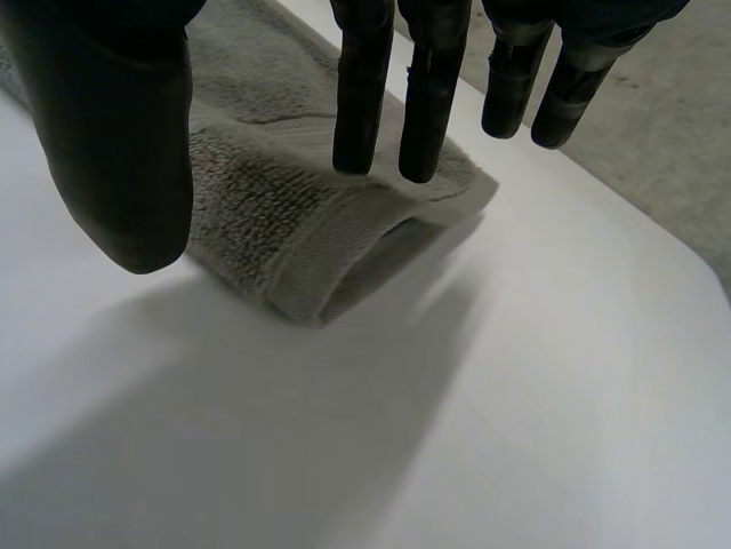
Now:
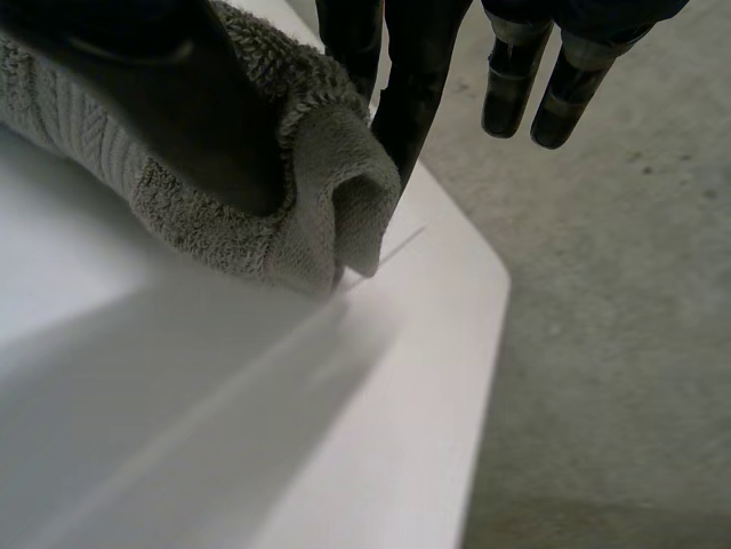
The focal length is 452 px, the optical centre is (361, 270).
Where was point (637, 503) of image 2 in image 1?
out of view
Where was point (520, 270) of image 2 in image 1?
[721, 259]
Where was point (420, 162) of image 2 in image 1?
[582, 168]
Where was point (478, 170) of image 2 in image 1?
[651, 163]
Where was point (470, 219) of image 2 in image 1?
[649, 215]
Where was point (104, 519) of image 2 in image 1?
out of view
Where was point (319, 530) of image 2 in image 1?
out of view
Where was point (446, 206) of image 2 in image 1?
[625, 209]
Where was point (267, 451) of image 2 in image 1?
out of view
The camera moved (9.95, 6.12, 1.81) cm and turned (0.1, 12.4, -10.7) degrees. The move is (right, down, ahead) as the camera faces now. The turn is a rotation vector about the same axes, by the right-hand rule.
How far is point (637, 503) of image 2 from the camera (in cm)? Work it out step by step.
Same point in image 1: out of view, so can't triangulate
Depth by eye ≈ 68.4 cm
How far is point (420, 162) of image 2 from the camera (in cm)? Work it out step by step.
Same point in image 1: (582, 168)
Lens distortion: small
Corrected for the turn = (582, 168) rotated by (-0.1, -12.4, 10.7) degrees = (485, 208)
Disparity in x = 485 − 420 = 65 px
Pixels from centre = 485 − 361 = 124 px
Depth = (focal length × move right − pixels from centre × move ahead) / disparity = (452 × 9.95 − 124 × 1.81) / 65 = (4497.4 − 224.44) / 65 = 4272.96 / 65 = 65.7 cm
